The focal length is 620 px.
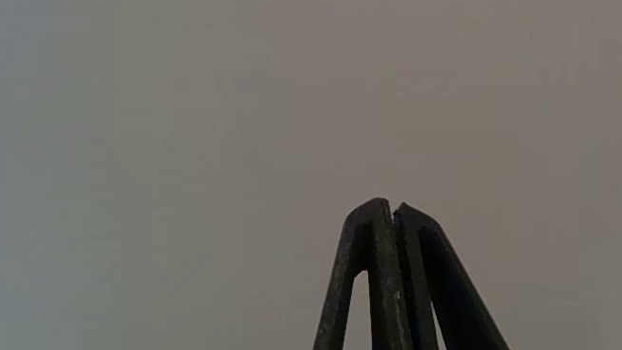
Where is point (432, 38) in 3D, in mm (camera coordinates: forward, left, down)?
(440, -85, -92)

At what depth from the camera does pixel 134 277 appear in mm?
612

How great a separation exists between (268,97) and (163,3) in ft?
0.320

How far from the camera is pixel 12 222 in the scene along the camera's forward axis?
590 mm

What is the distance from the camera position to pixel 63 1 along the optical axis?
0.461m

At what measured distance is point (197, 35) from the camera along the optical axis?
1.516 ft

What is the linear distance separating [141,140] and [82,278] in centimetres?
19.0

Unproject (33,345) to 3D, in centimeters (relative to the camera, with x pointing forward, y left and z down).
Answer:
(69.7, 31.3, 19.5)

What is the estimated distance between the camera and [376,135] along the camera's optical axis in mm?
489

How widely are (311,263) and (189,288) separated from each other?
131 mm

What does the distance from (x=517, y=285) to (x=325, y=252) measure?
0.178 m

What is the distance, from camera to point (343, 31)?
44.6 cm

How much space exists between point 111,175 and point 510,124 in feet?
1.090

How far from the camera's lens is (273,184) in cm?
52.9

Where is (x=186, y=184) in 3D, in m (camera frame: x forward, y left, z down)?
(0.539, 0.105, 0.010)

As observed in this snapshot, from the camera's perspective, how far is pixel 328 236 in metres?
0.550

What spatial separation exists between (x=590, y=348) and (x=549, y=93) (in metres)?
0.286

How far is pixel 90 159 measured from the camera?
53.8 centimetres
